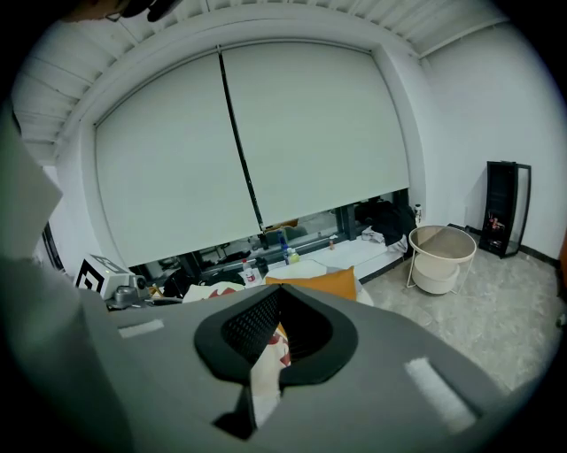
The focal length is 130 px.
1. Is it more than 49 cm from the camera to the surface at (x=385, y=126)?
Yep
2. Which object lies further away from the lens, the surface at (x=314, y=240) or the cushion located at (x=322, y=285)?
The surface at (x=314, y=240)
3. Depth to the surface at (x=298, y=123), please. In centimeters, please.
Roughly 88.9 cm
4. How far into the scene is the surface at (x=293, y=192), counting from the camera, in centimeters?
Roughly 101.3 cm
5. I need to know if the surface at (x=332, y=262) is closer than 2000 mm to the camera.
Yep
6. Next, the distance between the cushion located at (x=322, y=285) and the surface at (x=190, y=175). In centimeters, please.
Roughly 117.2 cm
